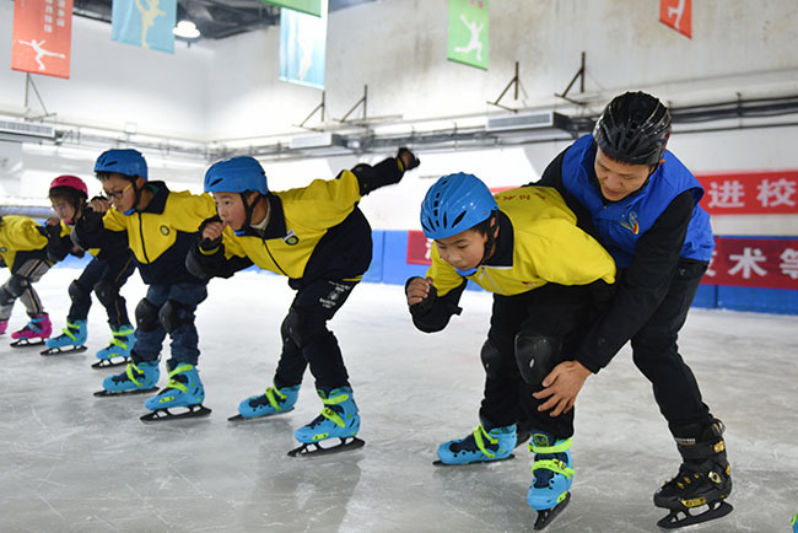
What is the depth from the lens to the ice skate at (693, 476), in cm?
221.5
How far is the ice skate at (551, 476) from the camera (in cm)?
222.7
